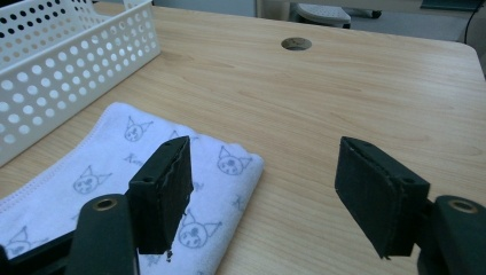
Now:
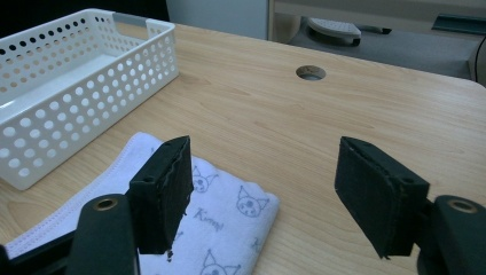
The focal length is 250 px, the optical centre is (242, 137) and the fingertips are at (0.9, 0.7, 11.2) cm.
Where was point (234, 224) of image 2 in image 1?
[214, 183]
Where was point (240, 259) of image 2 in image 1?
[220, 216]
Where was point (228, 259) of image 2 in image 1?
[208, 217]
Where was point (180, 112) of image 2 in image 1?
[162, 87]
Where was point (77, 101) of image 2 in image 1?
[49, 74]
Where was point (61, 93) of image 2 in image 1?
[29, 63]
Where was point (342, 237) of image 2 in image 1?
[329, 194]
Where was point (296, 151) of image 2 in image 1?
[282, 116]
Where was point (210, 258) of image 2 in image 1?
[189, 217]
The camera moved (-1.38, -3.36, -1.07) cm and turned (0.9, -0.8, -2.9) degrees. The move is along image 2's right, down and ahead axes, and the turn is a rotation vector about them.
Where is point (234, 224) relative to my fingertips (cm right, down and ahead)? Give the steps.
In image 1: (214, 183)
Lens distortion: small
With the camera's turn undone = (214, 183) rotated by (-0.9, 0.8, 2.9) degrees = (215, 186)
Shift in y = 186 - 224 = -38 px
Pixels from centre = 186 - 137 = 49 px
Depth = (focal length * move down - pixels from centre * move ahead) / shift = (250 * (-3.36) - 49 * (-1.07)) / (-38) = (-840 - (-52.43)) / (-38) = -787.57 / (-38) = 20.7 cm
Right of the camera = (x - centre x) * depth / focal length = (234 - 242) * 20.7 / 250 = -0.7 cm
Down from the camera = (y - centre y) * depth / focal length = (224 - 137) * 20.7 / 250 = 7.2 cm
From the fingertips = (right, down, depth) - fingertips = (-0.7, 7.2, 20.7) - (0.9, 0.7, 11.2) = (-1.6, 6.5, 9.5) cm
Between the fingers? no
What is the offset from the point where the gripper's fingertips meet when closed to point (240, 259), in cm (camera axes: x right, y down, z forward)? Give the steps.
In image 1: (220, 216)
Lens distortion: small
With the camera's turn undone = (220, 216) rotated by (-0.9, 0.8, 2.9) degrees = (219, 219)
Shift in y = 219 - 259 = -40 px
Pixels from centre = 219 - 137 = 82 px
Depth = (focal length * move down - pixels from centre * move ahead) / shift = (250 * (-3.36) - 82 * (-1.07)) / (-40) = (-840 - (-87.74)) / (-40) = -752.26 / (-40) = 18.8 cm
Right of the camera = (x - centre x) * depth / focal length = (240 - 242) * 18.8 / 250 = -0.2 cm
Down from the camera = (y - centre y) * depth / focal length = (259 - 137) * 18.8 / 250 = 9.2 cm
From the fingertips = (right, down, depth) - fingertips = (-0.2, 9.2, 18.8) - (0.9, 0.7, 11.2) = (-1.1, 8.5, 7.6) cm
Between the fingers? no
